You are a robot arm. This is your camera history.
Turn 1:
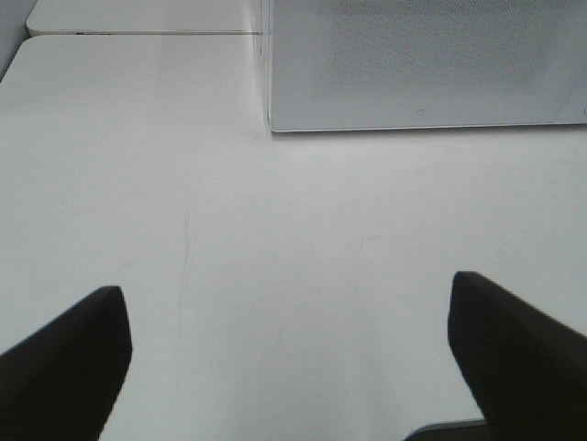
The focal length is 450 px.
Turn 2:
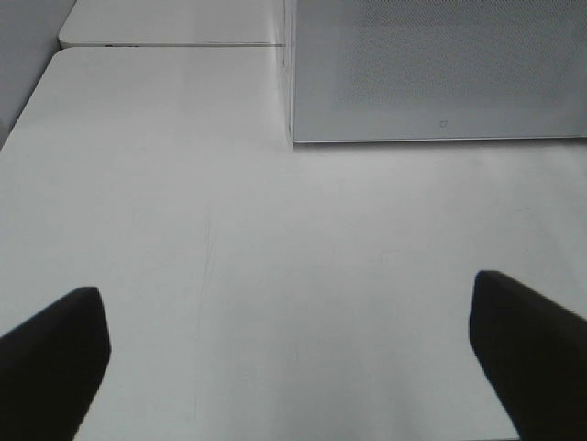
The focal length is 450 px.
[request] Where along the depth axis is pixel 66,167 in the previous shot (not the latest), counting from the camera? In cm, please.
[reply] About 49.9cm.
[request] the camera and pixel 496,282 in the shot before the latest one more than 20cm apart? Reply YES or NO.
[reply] YES.
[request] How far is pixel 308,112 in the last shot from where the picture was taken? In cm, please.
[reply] About 48.4cm.
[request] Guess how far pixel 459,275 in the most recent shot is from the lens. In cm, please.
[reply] About 41.7cm.
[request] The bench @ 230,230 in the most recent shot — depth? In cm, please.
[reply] About 45.2cm.
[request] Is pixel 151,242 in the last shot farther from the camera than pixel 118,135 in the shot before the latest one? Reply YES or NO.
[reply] NO.
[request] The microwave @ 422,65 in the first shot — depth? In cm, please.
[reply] About 48.1cm.
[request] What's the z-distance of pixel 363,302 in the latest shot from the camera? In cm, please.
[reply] About 40.0cm.
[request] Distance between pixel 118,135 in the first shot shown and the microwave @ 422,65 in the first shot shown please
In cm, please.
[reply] About 35.2cm.
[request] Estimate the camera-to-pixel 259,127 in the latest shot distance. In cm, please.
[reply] About 56.0cm.
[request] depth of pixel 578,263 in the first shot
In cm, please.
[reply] About 43.6cm.
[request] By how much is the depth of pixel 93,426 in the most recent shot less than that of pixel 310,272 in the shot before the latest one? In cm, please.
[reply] 8.9cm.
